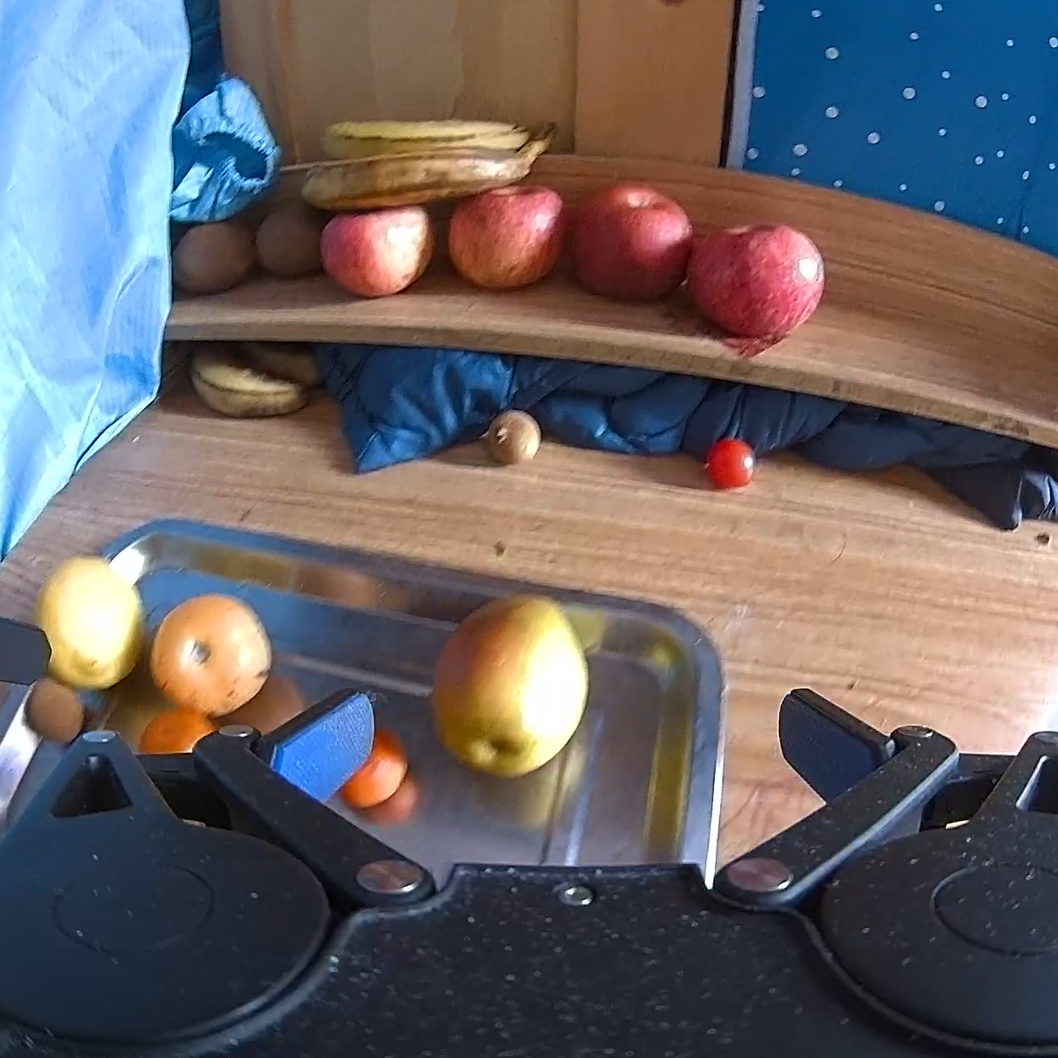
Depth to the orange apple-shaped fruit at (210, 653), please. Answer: 20.5 cm
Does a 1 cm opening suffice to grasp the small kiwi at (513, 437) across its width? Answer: no
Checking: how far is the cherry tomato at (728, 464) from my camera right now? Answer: 31.7 cm
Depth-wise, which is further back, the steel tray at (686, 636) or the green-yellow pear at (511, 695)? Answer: the steel tray
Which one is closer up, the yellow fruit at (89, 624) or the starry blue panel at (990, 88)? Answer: the yellow fruit
